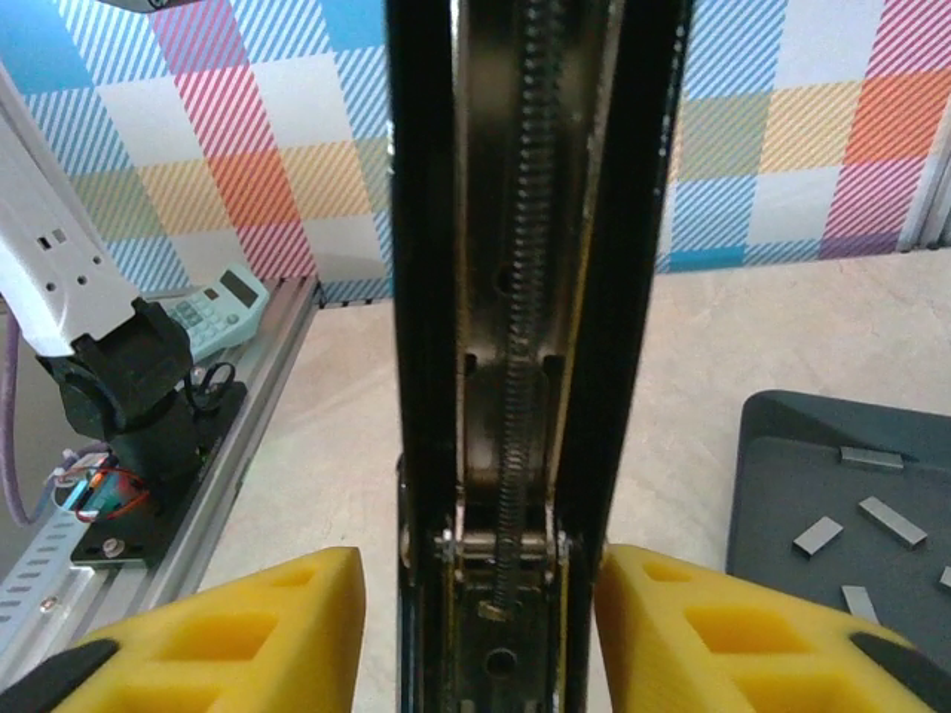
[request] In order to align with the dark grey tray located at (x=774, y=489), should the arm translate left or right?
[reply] Aligning the TCP with the dark grey tray located at (x=774, y=489) requires a shift to the right.
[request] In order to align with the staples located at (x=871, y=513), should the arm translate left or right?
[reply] Aligning the TCP with the staples located at (x=871, y=513) requires a shift to the right.
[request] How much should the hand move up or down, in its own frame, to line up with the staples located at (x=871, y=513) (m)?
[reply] The up/down offset of the staples located at (x=871, y=513) from the tool axis, in the gripper frame, is 0.18 m down.
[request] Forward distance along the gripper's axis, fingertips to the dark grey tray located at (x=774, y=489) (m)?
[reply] The forward offset of the dark grey tray located at (x=774, y=489) from the gripper's fingertips along the gripper's axis is 0.25 m.
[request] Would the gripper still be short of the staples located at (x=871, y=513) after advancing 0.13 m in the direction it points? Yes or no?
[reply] yes
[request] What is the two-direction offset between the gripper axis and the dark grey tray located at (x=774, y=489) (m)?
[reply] The sideways and vertical offset from the gripper's axis to the dark grey tray located at (x=774, y=489) is 0.21 m to the right and 0.18 m down.
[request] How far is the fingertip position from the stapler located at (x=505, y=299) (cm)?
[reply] The stapler located at (x=505, y=299) sits 5 cm from the gripper's fingertips.
